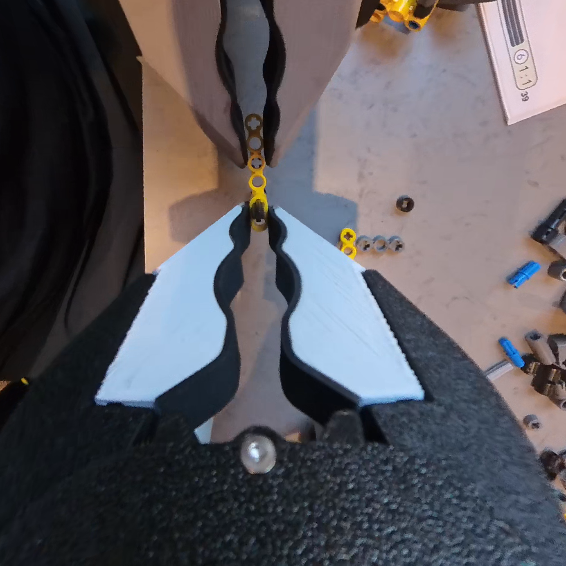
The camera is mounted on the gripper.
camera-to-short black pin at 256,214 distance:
13.5cm
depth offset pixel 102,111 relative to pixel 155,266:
5.4cm
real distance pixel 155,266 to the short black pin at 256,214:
7.0cm
